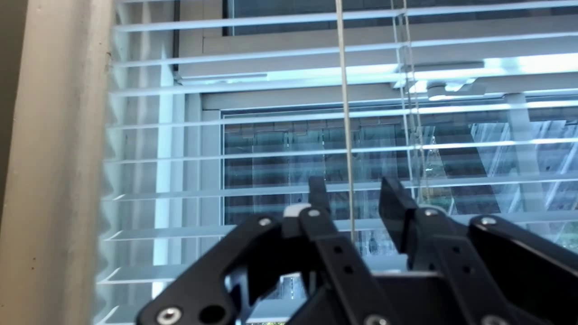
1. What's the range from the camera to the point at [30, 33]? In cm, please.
20.0 cm
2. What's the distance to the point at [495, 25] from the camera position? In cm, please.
24.7 cm
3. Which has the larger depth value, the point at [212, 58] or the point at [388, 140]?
the point at [388, 140]
